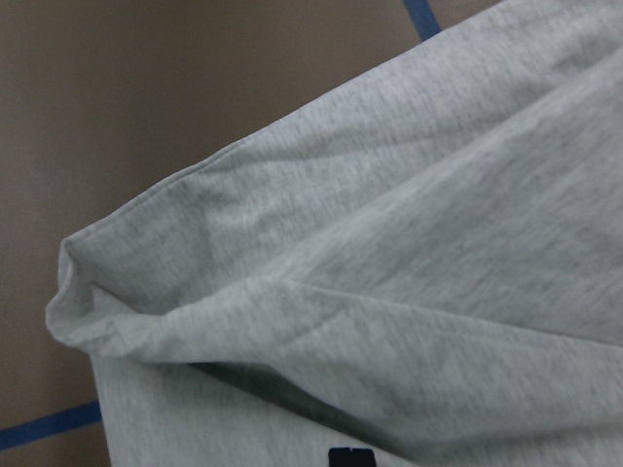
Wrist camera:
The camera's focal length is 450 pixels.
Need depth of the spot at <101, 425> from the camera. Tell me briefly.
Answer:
The spot at <101, 425> sits 21.8 centimeters from the camera.
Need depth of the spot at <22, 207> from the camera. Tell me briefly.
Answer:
The spot at <22, 207> sits 26.3 centimeters from the camera.
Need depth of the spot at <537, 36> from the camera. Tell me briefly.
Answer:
The spot at <537, 36> sits 18.7 centimeters from the camera.
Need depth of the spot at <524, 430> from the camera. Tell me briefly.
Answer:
The spot at <524, 430> sits 15.8 centimeters from the camera.
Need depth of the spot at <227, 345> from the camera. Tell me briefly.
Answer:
The spot at <227, 345> sits 17.5 centimeters from the camera.
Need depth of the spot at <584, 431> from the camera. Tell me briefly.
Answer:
The spot at <584, 431> sits 15.6 centimeters from the camera.
